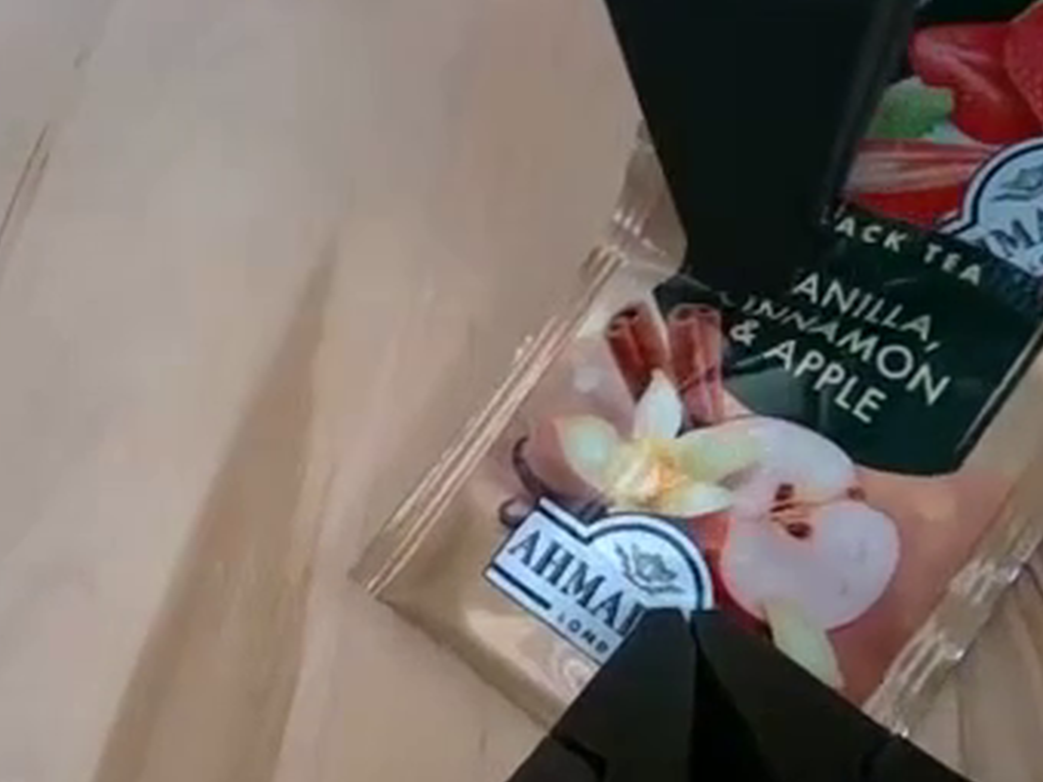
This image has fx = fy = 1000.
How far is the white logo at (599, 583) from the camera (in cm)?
10.4
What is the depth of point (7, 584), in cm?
12.8
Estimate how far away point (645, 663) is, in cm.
8.9
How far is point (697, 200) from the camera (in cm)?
10.9
